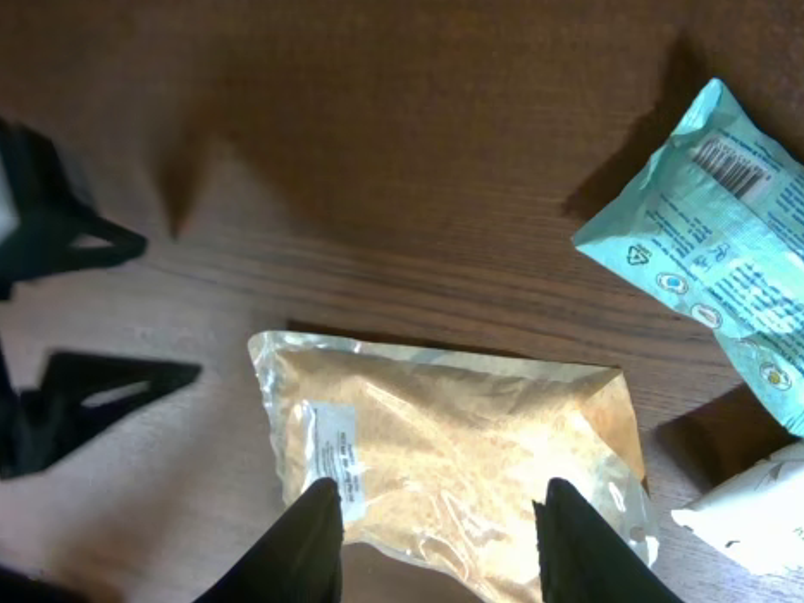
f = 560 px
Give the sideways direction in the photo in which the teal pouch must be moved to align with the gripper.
left
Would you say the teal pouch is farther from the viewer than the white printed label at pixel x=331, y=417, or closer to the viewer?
closer
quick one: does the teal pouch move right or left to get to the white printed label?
left
